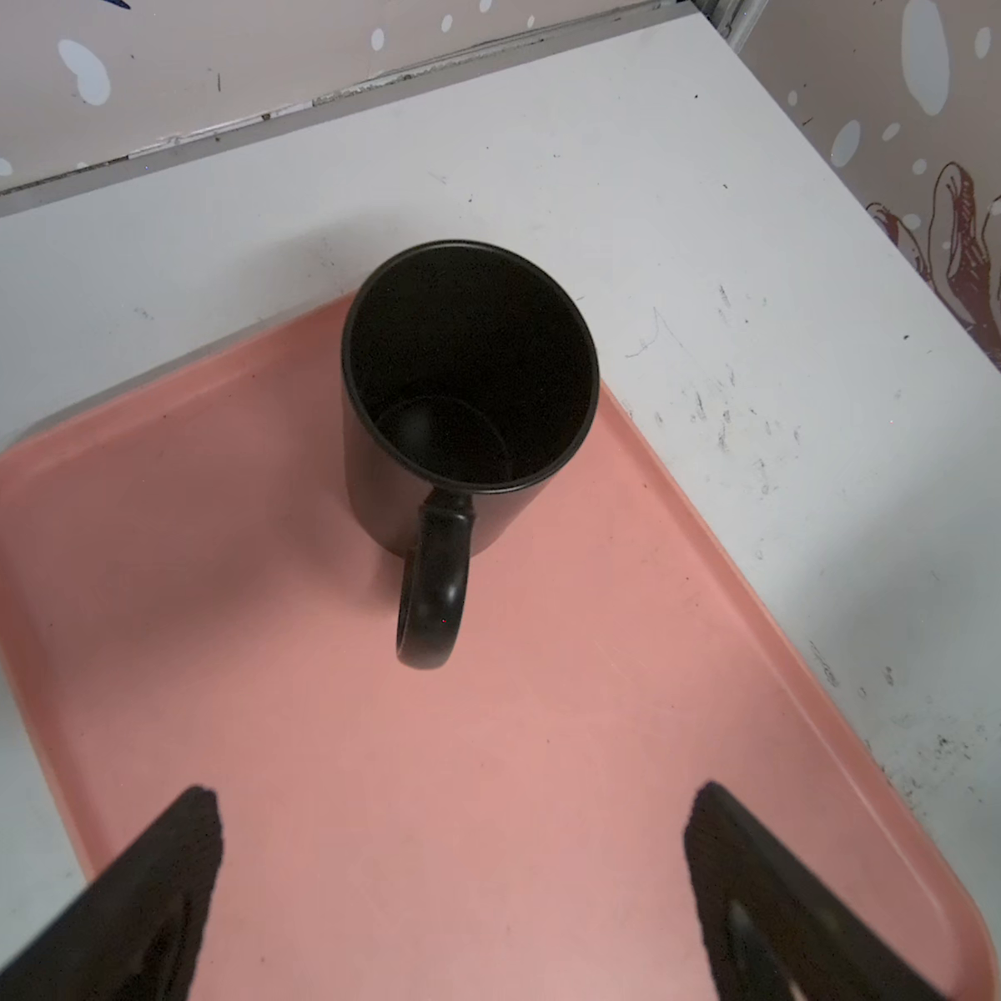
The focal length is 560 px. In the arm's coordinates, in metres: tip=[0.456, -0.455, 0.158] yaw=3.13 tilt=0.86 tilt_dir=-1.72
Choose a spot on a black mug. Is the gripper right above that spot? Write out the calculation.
Black mug: pixel (467, 389)
Going straight down, the gripper lands at: (389, 765)
Error right in the picture ≈ 0.029 m
Error up in the picture ≈ 0.142 m
Picture right, in the arm's axes = (cos(yaw), sin(yaw)) = (cos(3.13), sin(3.13)) = (-1.000, 0.012)
Picture up, in the arm's axes = (-sin(yaw), cos(yaw)) = (-0.012, -1.000)
Move = error right · picture right + error up · picture up = 0.029 · (-1.000, 0.012) + 0.142 · (-0.012, -1.000) = (-0.031, -0.142) m
Goal = tip + move = (0.456, -0.455) + (-0.031, -0.142) = (0.425, -0.597) m
Length of the move = √((-0.031)² + (-0.142)²) = 0.145 m
Lined up (within 0.02 m)? 0.145 ≥ 0.02, so no
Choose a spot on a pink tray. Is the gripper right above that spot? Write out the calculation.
Pink tray: pixel (346, 736)
Going straight down, the gripper lands at: (389, 765)
Error right in the picture ≈ -0.017 m
Error up in the picture ≈ 0.010 m
Picture right, in the arm's axes = (cos(yaw), sin(yaw)) = (cos(3.13), sin(3.13)) = (-1.000, 0.012)
Picture up, in the arm's axes = (-sin(yaw), cos(yaw)) = (-0.012, -1.000)
Move = error right · picture right + error up · picture up = -0.017 · (-1.000, 0.012) + 0.010 · (-0.012, -1.000) = (0.017, -0.010) m
Goal = tip + move = (0.456, -0.455) + (0.017, -0.010) = (0.473, -0.465) m
Length of the move = √(0.017² + (-0.010)²) = 0.01972 m
Lined up (within 0.02 m)? 0.01972 < 0.02, so yes
